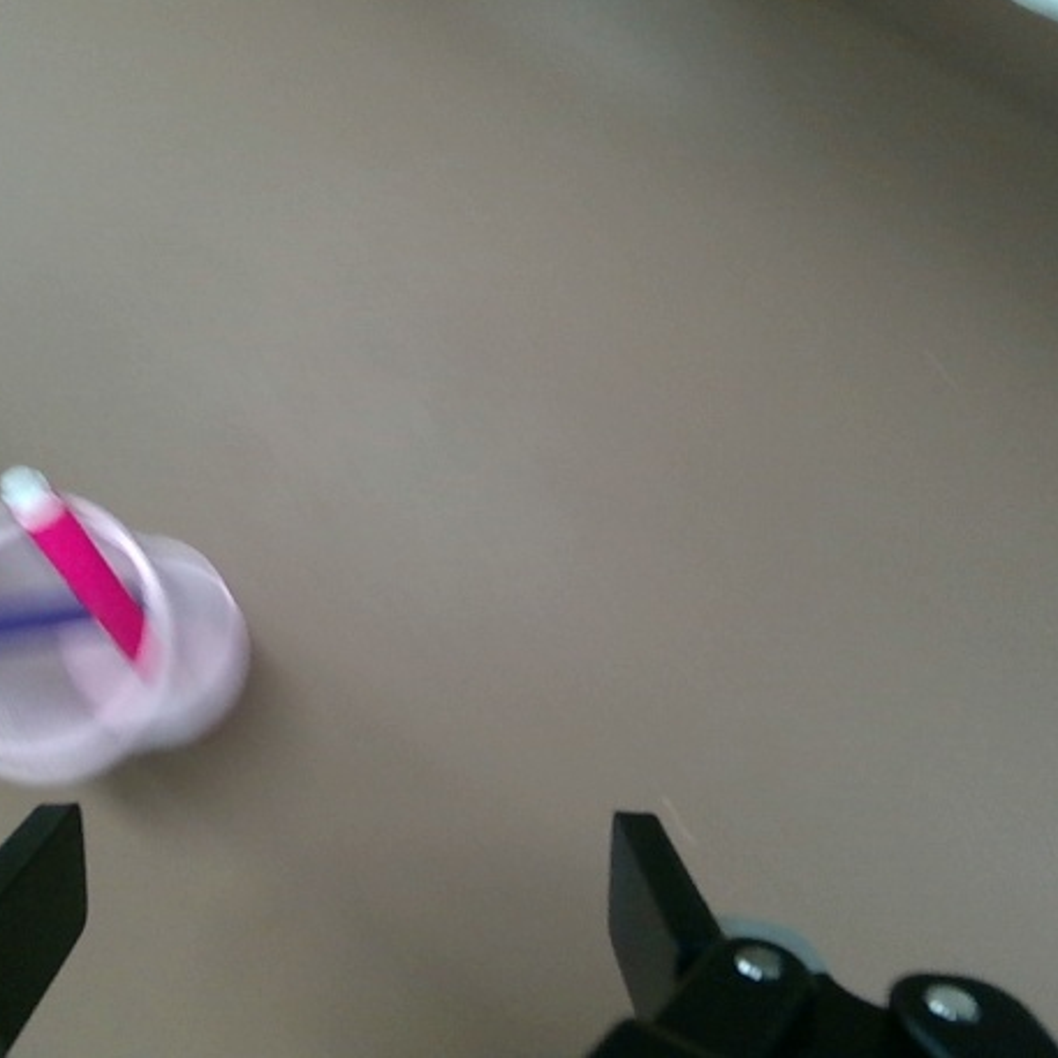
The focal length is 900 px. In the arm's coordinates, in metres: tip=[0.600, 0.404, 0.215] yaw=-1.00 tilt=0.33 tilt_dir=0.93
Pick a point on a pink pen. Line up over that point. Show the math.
Pink pen: pixel (26, 491)
Where the gripper would land: (450, 747)
Offset right in the picture ≈ -0.138 m
Offset up in the picture ≈ 0.094 m
Picture right, in the arm's axes = (cos(yaw), sin(yaw)) = (cos(-1.00), sin(-1.00)) = (0.540, -0.841)
Picture up, in the arm's axes = (-sin(yaw), cos(yaw)) = (0.841, 0.540)
Move = offset right × picture right + offset up × picture up = -0.138 × (0.540, -0.841) + 0.094 × (0.841, 0.540) = (0.005, 0.167) m
Goal = tip + move = (0.600, 0.404) + (0.005, 0.167) = (0.605, 0.571) m
Length of the move = √(0.005² + 0.167²) = 0.167 m
Lined up before moving (within 0.02 m)? 0.167 ≥ 0.02, so no
